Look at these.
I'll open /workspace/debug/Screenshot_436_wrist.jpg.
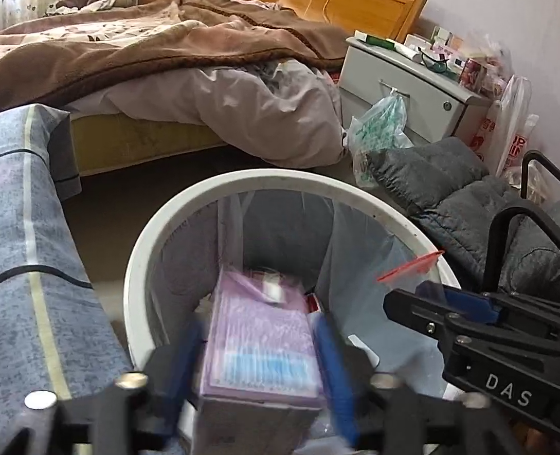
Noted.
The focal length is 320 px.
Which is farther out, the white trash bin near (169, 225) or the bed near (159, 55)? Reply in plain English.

Comparing the white trash bin near (169, 225) with the bed near (159, 55), the object at greater depth is the bed.

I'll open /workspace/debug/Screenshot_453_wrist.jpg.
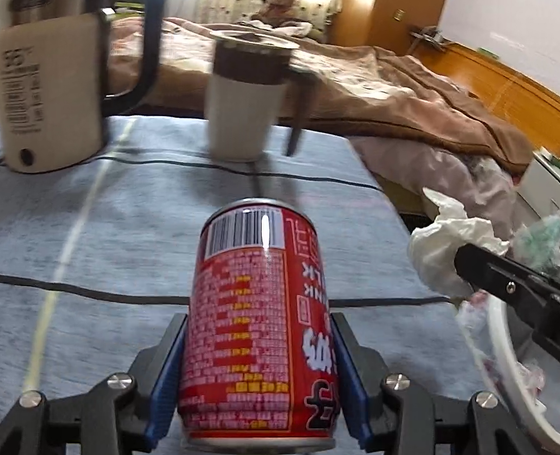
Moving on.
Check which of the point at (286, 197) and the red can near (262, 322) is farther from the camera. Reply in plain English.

Depth comparison of the point at (286, 197) and the red can near (262, 322): the farther is the point at (286, 197).

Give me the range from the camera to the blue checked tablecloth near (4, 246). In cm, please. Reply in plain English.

Measured from the camera, the blue checked tablecloth near (4, 246) is 17.8 centimetres away.

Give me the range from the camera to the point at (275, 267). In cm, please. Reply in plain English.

The z-distance from the camera to the point at (275, 267) is 9.9 centimetres.

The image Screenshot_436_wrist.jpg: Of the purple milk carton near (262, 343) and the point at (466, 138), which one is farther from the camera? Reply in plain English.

For the point at (466, 138) versus the purple milk carton near (262, 343), the deeper object is the point at (466, 138).

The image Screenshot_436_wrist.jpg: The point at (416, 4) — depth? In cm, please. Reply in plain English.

The estimated depth of the point at (416, 4) from the camera is 90.5 centimetres.

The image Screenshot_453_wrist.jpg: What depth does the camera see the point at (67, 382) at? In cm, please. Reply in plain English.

In camera coordinates, the point at (67, 382) has a depth of 12.9 centimetres.

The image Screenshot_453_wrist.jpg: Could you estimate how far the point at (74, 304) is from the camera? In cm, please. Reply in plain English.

The estimated depth of the point at (74, 304) from the camera is 16.6 centimetres.

